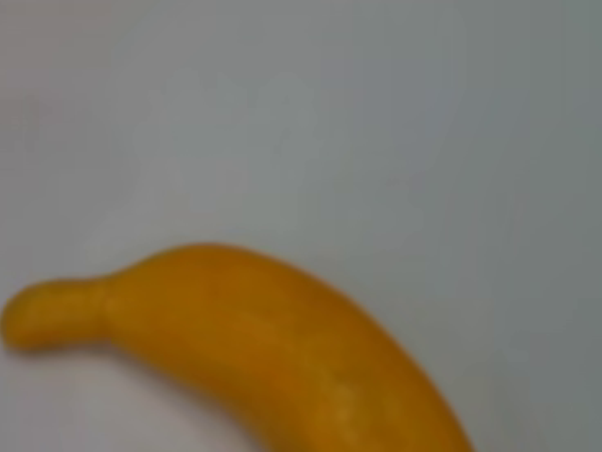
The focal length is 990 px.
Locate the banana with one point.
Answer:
(347, 420)

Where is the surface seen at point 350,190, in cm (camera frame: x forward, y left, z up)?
(30.5, -1.5, 1.1)

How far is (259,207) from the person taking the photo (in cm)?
30.1

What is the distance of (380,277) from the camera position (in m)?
0.296

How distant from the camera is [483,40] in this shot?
33.0 cm

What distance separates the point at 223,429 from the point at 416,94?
0.403 ft

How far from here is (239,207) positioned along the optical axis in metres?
0.301

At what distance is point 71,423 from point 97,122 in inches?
3.71

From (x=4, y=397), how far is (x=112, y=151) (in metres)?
0.082

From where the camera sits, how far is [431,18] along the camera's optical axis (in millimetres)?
332

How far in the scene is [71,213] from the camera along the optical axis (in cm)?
29.7

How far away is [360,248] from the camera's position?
11.77 inches

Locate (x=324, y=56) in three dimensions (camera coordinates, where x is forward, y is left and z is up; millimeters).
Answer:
(324, -7, 54)

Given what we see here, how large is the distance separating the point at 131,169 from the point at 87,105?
0.026 metres

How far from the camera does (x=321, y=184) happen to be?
1.002ft
